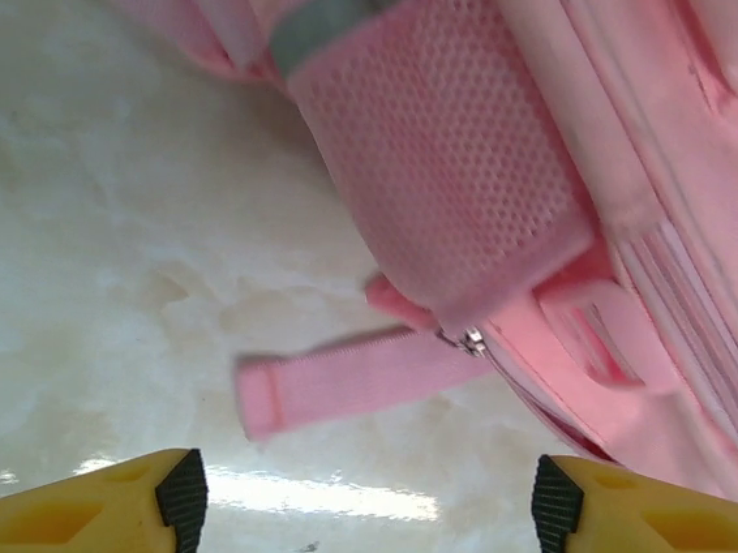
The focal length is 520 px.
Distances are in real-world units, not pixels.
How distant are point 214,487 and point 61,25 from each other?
151 mm

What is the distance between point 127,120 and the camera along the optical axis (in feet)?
0.503

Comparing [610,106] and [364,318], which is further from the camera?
[364,318]

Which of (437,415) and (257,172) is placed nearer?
(257,172)

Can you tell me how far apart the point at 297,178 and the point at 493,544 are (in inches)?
6.77

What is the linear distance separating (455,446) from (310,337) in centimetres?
7.6

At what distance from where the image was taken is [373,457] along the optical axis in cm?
19.3

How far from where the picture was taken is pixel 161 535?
0.075 meters

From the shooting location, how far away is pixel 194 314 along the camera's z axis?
0.545 feet

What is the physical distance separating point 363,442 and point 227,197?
0.331 feet

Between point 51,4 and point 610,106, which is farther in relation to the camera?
point 51,4

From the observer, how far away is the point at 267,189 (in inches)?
6.64

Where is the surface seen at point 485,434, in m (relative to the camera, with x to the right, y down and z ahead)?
(0.048, 0.065, 0.207)

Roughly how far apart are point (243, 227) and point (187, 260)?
21 millimetres

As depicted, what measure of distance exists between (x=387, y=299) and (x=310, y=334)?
3.0cm

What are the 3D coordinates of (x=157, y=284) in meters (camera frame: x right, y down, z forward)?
(-0.067, 0.003, 0.162)

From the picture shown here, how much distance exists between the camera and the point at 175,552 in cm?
8.0

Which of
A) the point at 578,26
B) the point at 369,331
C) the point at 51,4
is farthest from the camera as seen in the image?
the point at 369,331

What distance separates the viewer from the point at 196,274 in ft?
0.541

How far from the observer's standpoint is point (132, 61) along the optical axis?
15.2 cm

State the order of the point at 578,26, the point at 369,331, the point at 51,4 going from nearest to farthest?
the point at 578,26, the point at 51,4, the point at 369,331

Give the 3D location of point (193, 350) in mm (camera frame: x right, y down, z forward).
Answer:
(-58, 24, 168)

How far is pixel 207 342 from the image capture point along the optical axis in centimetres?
16.9
